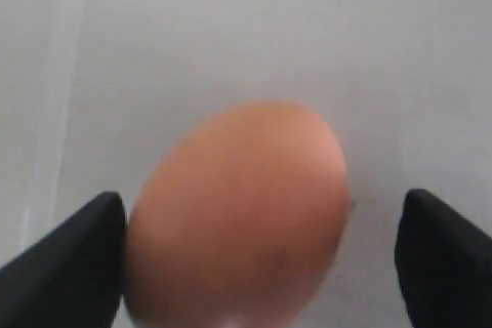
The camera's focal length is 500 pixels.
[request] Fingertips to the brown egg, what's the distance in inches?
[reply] 0.9
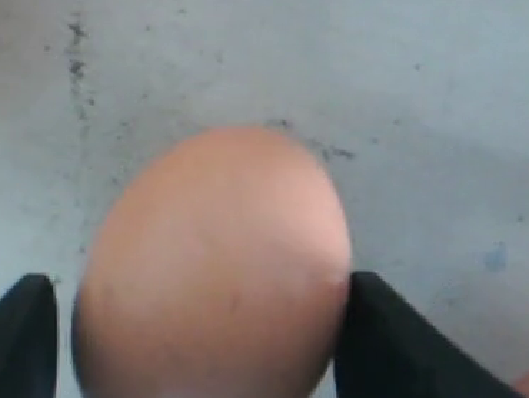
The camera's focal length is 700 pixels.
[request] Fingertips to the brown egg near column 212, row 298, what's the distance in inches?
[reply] 0.8
